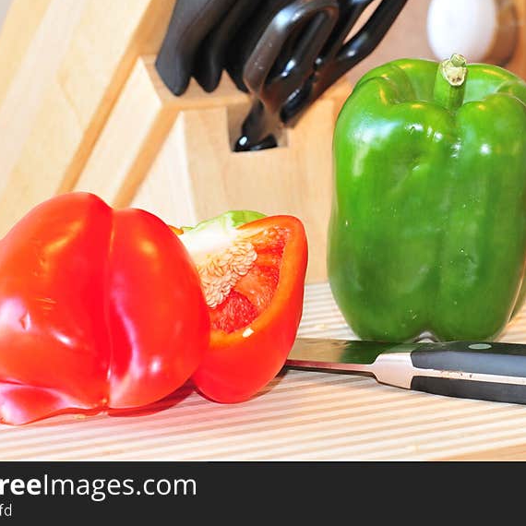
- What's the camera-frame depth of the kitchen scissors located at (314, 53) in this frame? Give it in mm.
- about 747 millimetres
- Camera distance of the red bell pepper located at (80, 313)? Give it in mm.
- about 631 millimetres
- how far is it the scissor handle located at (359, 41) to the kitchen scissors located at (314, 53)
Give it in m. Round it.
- about 0.04 metres
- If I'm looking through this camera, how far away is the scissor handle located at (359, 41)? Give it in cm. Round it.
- about 79 centimetres
